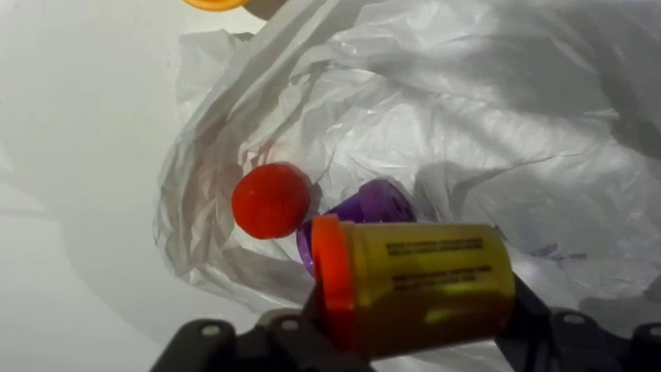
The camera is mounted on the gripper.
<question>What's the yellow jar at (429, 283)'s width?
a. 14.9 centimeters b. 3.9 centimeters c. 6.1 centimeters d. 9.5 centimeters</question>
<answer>b. 3.9 centimeters</answer>
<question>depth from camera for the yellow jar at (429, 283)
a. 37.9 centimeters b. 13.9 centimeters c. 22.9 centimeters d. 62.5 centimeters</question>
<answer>b. 13.9 centimeters</answer>
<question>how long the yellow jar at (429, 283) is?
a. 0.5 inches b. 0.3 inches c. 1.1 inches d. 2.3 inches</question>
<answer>d. 2.3 inches</answer>
